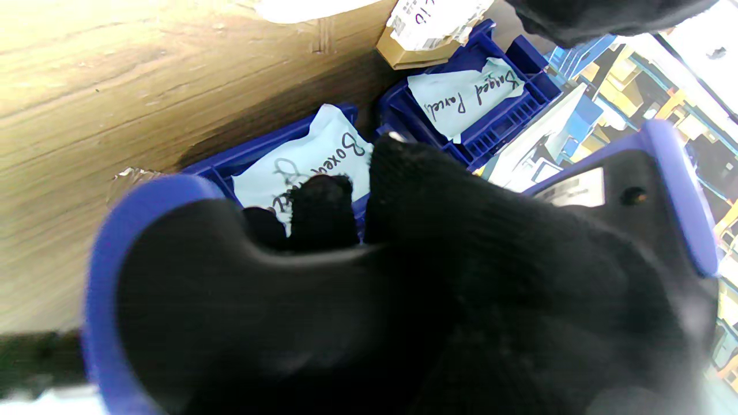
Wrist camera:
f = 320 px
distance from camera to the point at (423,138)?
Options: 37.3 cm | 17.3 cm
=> 37.3 cm
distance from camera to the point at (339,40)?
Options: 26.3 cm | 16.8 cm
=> 26.3 cm
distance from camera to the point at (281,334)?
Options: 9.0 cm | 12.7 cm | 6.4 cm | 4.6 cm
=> 6.4 cm
